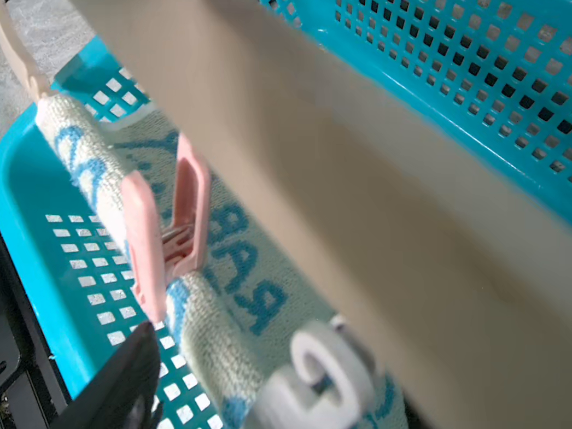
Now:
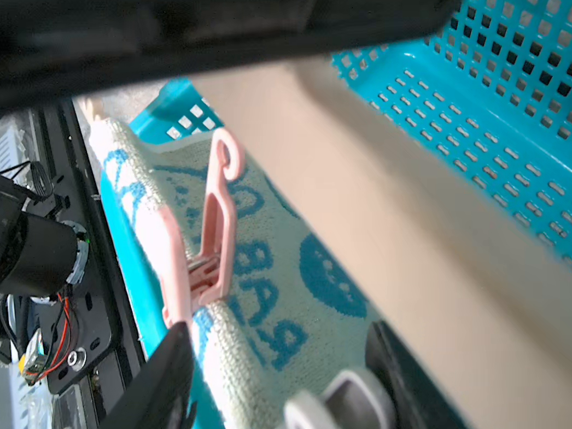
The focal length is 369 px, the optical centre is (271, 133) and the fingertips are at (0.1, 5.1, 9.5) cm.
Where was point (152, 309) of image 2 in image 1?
[64, 323]
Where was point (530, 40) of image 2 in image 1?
[428, 13]
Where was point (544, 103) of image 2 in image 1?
[442, 72]
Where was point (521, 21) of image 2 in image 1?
out of view
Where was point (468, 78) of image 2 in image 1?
[377, 52]
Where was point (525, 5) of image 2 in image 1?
out of view
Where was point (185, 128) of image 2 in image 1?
[103, 105]
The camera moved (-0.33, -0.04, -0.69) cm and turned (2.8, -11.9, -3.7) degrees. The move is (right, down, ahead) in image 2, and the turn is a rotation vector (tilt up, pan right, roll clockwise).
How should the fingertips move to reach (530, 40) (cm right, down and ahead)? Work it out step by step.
In image 1: (428, 13)
Lens distortion: small
With the camera's turn undone = (428, 13) rotated by (-2.8, 11.9, 3.7) degrees = (534, 33)
Shift in y = 33 − 40 = -7 px, too small to triangulate
Estimated depth ≈ 20.5 cm
Right of the camera ≈ 14.3 cm
Down from the camera ≈ -4.8 cm
From the fingertips = (right, down, depth) − fingertips = (14.3, -4.8, 20.5) − (0.1, 5.1, 9.5) = (14.2, -9.9, 11.0) cm
Between the fingers? no
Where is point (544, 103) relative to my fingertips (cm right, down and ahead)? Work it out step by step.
In image 1: (442, 72)
Lens distortion: small
With the camera's turn undone = (442, 72) rotated by (-2.8, 11.9, 3.7) degrees = (549, 99)
Shift in x = 549 − 544 = 5 px, too small to triangulate
Estimated depth ≈ 21.9 cm
Right of the camera = (x − centre x) × depth ÷ focal length = (544 − 271) × 21.9 ÷ 369 = 16.2 cm
Down from the camera = (y − centre y) × depth ÷ focal length = (103 − 133) × 21.9 ÷ 369 = -1.8 cm
From the fingertips = (right, down, depth) − fingertips = (16.2, -1.8, 21.9) − (0.1, 5.1, 9.5) = (16.1, -6.9, 12.4) cm
Between the fingers? no
